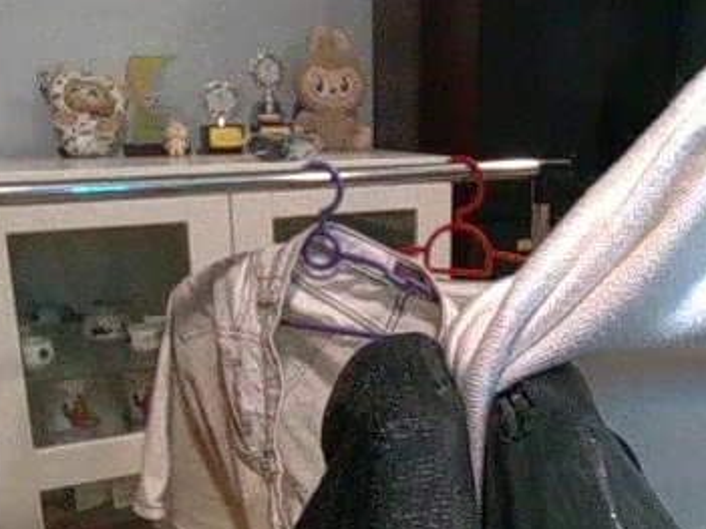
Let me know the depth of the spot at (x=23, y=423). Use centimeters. The depth is 104.0 centimeters.
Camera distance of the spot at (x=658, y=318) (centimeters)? Estimated at 9.0 centimeters.
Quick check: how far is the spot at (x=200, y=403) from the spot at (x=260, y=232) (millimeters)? Estimated: 318 millimeters.
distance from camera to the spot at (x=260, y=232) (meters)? It's 1.120 meters away.
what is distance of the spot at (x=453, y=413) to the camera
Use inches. That's 2.9 inches.
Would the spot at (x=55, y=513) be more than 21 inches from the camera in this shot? yes
